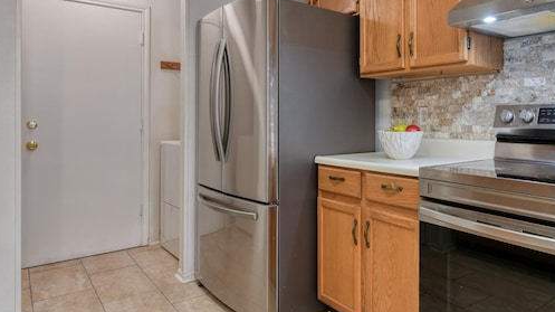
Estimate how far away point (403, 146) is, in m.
2.162
